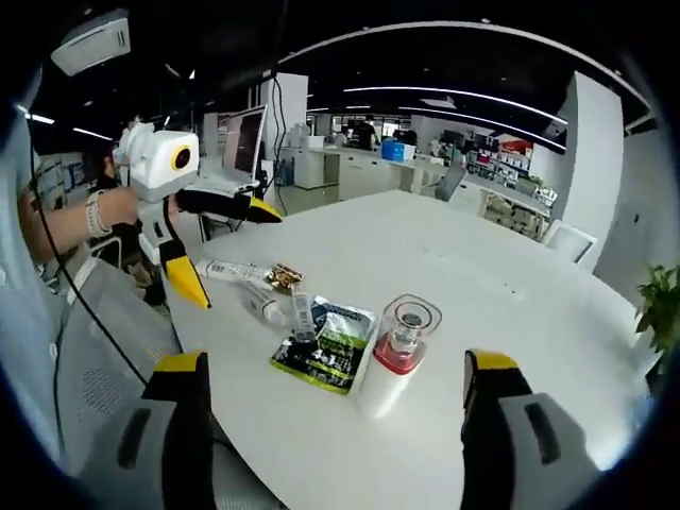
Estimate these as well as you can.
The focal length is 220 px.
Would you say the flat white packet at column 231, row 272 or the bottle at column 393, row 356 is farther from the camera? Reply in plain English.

When the flat white packet at column 231, row 272 and the bottle at column 393, row 356 are compared by camera distance, the farther is the flat white packet.

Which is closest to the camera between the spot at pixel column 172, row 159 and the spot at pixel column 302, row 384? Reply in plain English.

Measured from the camera, the closer of the spot at pixel column 172, row 159 and the spot at pixel column 302, row 384 is the spot at pixel column 172, row 159.

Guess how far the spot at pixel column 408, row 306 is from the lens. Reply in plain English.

The depth at the spot at pixel column 408, row 306 is 15.6 cm.

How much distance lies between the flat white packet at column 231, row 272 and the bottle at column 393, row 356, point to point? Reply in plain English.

distance from the flat white packet at column 231, row 272 to the bottle at column 393, row 356 is roughly 36.8 cm

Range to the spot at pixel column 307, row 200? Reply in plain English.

From the look of it, the spot at pixel column 307, row 200 is 330.0 cm from the camera.

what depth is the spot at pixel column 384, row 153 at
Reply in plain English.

The image puts the spot at pixel column 384, row 153 at a depth of 271.2 cm.

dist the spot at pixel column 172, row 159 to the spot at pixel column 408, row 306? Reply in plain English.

Measured point to point, the spot at pixel column 172, row 159 and the spot at pixel column 408, row 306 are 25.0 cm apart.

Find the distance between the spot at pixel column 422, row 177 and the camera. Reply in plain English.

The z-distance from the camera to the spot at pixel column 422, row 177 is 284.2 cm.

